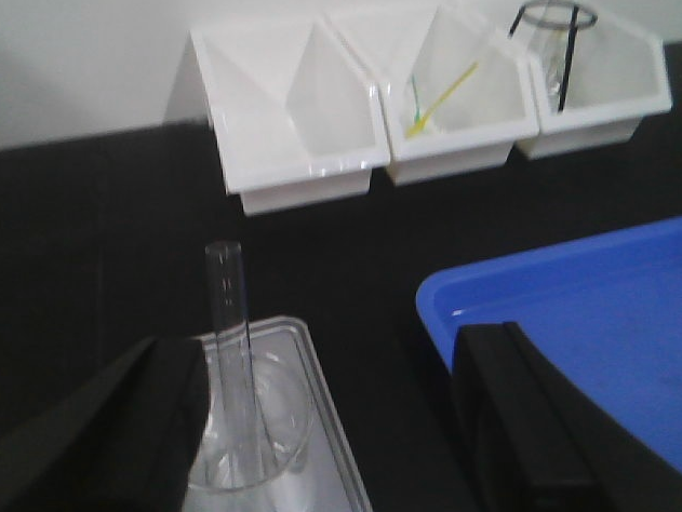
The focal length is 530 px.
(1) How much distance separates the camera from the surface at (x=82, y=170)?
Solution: 579mm
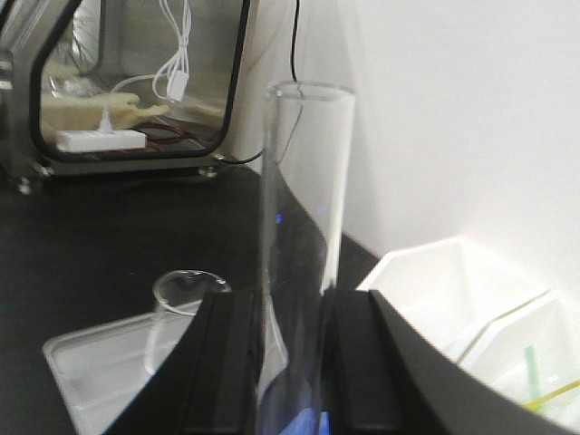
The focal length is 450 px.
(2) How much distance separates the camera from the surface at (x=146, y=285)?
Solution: 646mm
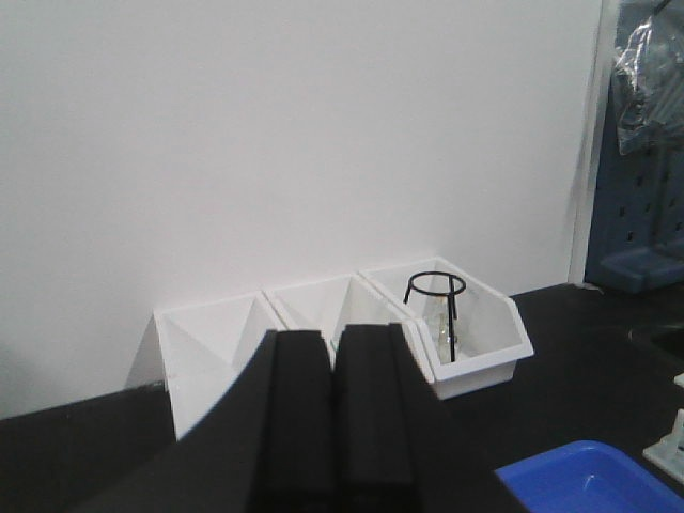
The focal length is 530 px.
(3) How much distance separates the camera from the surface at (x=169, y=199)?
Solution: 697mm
